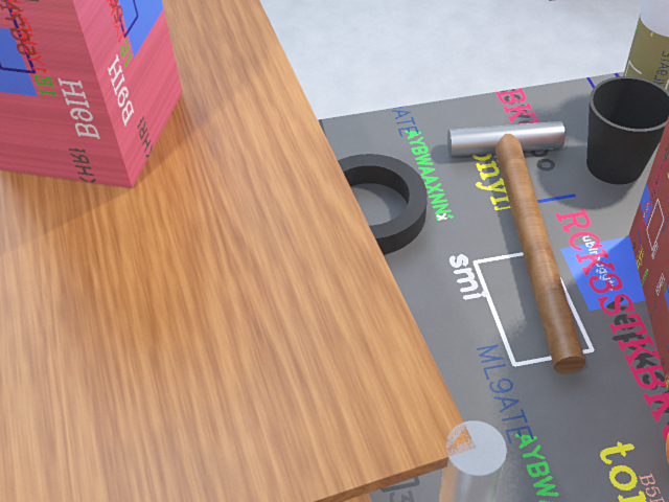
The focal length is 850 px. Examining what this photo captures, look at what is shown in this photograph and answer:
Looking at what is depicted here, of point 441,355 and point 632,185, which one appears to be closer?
point 441,355

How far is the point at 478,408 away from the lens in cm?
66.4

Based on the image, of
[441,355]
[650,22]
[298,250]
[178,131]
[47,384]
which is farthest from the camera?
[650,22]

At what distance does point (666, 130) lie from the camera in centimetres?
66.9

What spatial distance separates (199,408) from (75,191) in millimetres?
136

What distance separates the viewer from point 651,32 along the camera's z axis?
0.776 m

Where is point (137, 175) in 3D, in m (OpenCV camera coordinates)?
(-0.093, -0.036, 0.402)

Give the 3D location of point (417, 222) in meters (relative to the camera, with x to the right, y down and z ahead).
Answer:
(0.074, -0.026, 0.764)

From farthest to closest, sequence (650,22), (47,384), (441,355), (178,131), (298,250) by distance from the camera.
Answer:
(650,22)
(441,355)
(178,131)
(298,250)
(47,384)

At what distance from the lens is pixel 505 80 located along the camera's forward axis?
6.110 ft

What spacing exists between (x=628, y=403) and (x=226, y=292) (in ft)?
1.379

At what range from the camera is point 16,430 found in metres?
0.320

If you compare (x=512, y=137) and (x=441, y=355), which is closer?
(x=441, y=355)

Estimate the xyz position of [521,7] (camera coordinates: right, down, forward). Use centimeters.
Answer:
(44.4, -57.9, 203.2)

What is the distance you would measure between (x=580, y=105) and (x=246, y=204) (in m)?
0.592

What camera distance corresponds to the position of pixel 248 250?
37.2 cm

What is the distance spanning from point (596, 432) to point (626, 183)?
27.2 cm

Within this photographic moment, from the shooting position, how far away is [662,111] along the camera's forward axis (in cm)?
78.4

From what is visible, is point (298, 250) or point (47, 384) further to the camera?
point (298, 250)

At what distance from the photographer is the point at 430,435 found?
1.023ft

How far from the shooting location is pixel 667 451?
1.983 ft

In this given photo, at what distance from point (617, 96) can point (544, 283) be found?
0.714 ft

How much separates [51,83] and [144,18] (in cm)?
5.5
